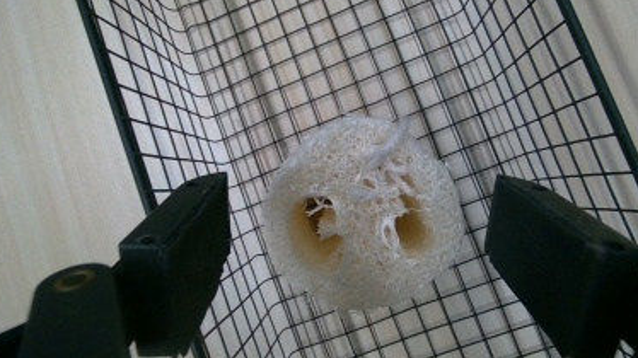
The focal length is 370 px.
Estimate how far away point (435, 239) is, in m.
0.110
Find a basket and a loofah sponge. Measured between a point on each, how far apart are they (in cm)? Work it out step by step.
Basket: at (248, 51), depth ≈ 20.3 cm
Loofah sponge: at (364, 229), depth ≈ 11.3 cm
Difference in the image plane ≈ 9.8 cm
Depth difference = 20.3 − 11.3 = 9.0 cm
Distance = √(difference in the image plane² + depth difference²) = √(9.8² + 9.0²) = 13.3 cm
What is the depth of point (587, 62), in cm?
11.5
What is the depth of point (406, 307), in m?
0.189
